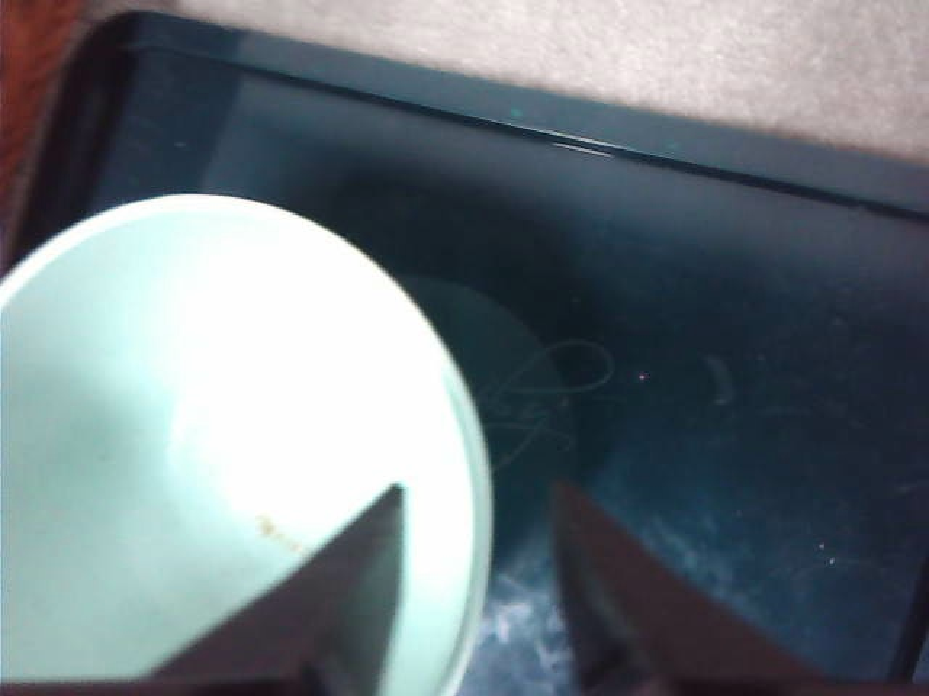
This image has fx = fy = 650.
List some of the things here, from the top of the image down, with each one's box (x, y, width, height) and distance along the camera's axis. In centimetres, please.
black tray: [13, 14, 916, 681], 15.2 cm
white bowl: [0, 196, 491, 500], 16.9 cm

